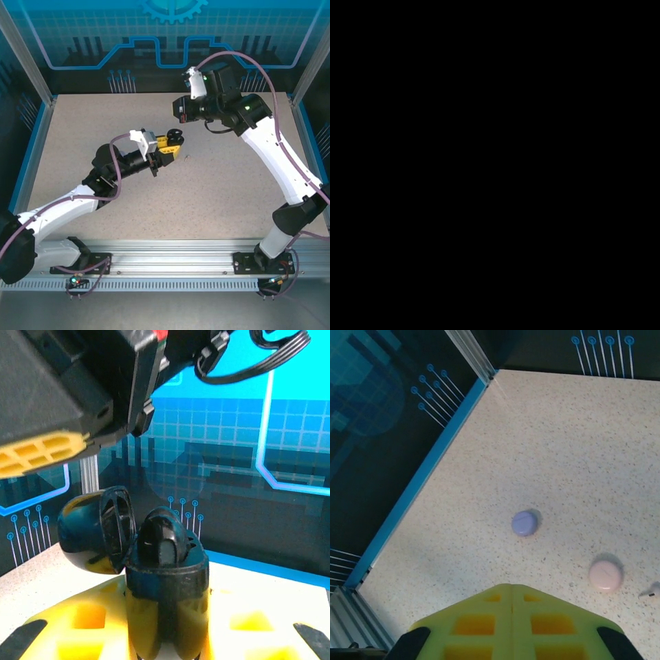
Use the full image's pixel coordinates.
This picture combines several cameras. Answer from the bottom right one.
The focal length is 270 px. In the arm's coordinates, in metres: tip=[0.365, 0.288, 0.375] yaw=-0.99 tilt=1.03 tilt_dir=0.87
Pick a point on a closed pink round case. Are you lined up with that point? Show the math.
Closed pink round case: pixel (605, 575)
Where the gripper would land if it went straight down: (623, 631)
Offset right in the image ~ -0.009 m
Offset up in the image ~ 0.075 m
Image right, in the arm's axes = (cos(yaw), sin(yaw)) = (cos(-0.99), sin(-0.99)) = (0.549, -0.836)
Image up, in the arm's axes = (-sin(yaw), cos(yaw)) = (0.836, 0.549)
Move = offset right * image right + offset up * image up = -0.009 * (0.549, -0.836) + 0.075 * (0.836, 0.549) = (0.058, 0.049) m
Goal = tip + move = (0.365, 0.288) + (0.058, 0.049) = (0.423, 0.337) m
Length of the move = sqrt(0.058**2 + 0.049**2) = 0.076 m
Lined up (within 0.02 m)? 0.076 >= 0.02, so no
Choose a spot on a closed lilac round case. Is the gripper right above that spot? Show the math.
Closed lilac round case: pixel (524, 523)
Where the gripper would land if it went straight down: (623, 631)
Offset right in the image ~ -0.138 m
Offset up in the image ~ 0.186 m
Image right, in the arm's axes = (cos(yaw), sin(yaw)) = (cos(-0.99), sin(-0.99)) = (0.549, -0.836)
Image up, in the arm's axes = (-sin(yaw), cos(yaw)) = (0.836, 0.549)
Move = offset right * image right + offset up * image up = -0.138 * (0.549, -0.836) + 0.186 * (0.836, 0.549) = (0.080, 0.217) m
Goal = tip + move = (0.365, 0.288) + (0.080, 0.217) = (0.445, 0.505) m
Length of the move = sqrt(0.080**2 + 0.217**2) = 0.231 m
Lined up (within 0.02 m)? 0.231 >= 0.02, so no
